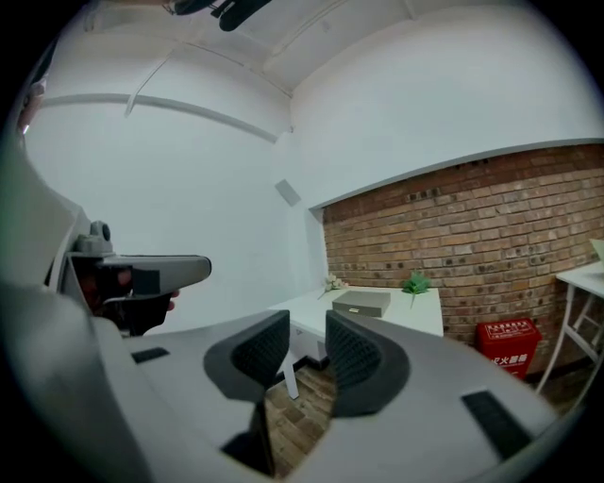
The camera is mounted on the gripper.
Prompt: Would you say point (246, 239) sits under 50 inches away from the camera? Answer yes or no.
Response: yes

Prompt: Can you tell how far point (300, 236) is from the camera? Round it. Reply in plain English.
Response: 45 inches, roughly.

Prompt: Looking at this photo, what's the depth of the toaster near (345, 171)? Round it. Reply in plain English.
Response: I don't see any toaster in this image.

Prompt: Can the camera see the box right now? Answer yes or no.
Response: yes

